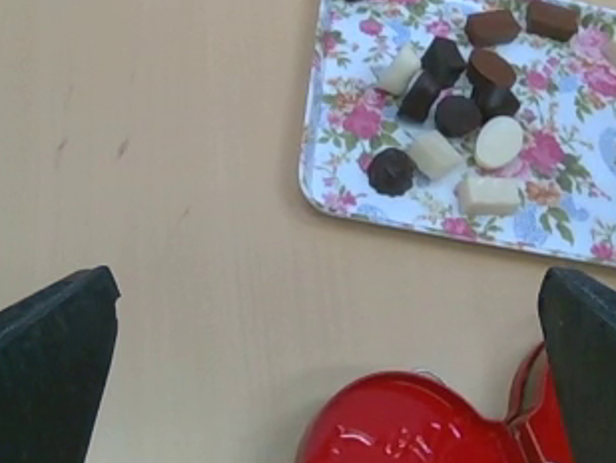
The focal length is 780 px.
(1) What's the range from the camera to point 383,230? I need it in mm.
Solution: 457 millimeters
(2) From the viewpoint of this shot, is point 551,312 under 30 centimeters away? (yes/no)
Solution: yes
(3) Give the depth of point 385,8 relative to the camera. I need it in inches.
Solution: 20.9 inches
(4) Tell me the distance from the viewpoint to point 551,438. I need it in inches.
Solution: 15.0 inches
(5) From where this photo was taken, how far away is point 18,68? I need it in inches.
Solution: 18.2 inches
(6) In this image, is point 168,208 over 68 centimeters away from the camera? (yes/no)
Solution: no
